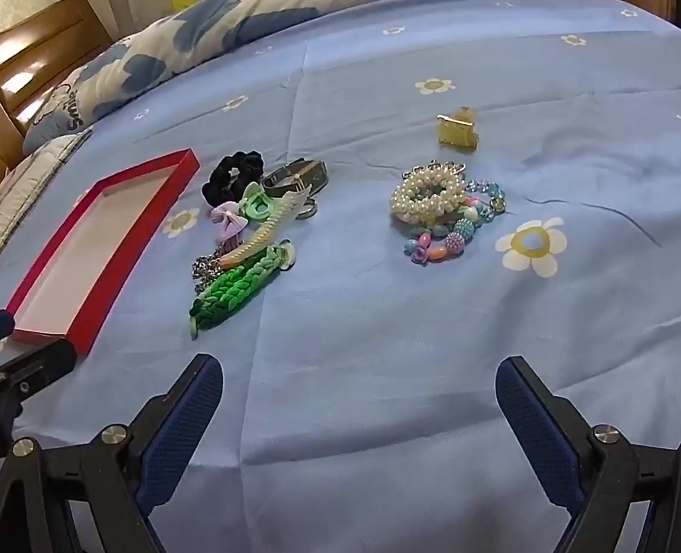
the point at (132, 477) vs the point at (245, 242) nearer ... The point at (132, 477)
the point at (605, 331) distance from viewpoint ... 6.2 inches
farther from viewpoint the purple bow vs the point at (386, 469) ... The purple bow
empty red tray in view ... Yes
